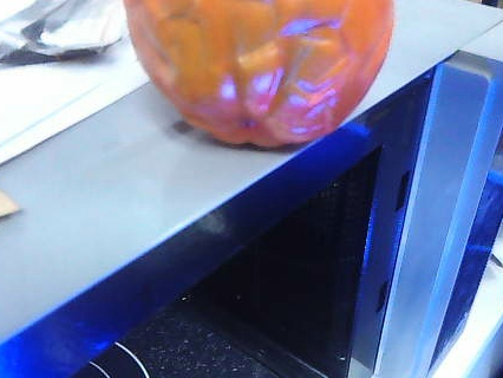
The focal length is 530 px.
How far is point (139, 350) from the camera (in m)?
0.378
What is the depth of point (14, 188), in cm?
14.5
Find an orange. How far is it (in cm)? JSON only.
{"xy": [259, 46], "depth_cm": 12.9}
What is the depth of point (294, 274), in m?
0.324
